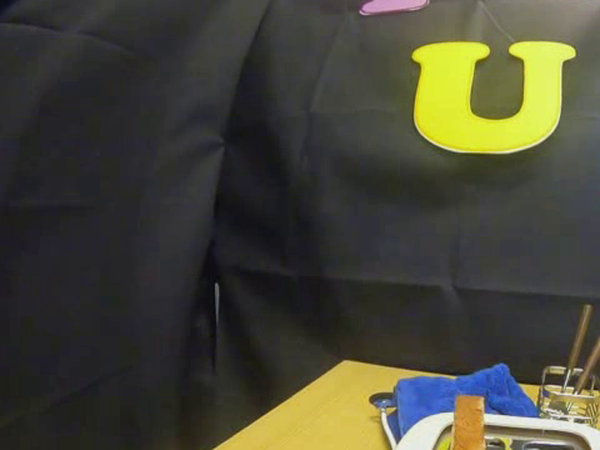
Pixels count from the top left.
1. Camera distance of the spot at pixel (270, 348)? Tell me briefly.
Roughly 34.4in from the viewpoint.
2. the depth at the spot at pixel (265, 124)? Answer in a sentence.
The spot at pixel (265, 124) sits about 37.3in away.
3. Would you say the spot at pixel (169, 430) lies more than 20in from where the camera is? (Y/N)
Y
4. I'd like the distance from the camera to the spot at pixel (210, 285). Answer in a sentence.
It's about 39.5in away.
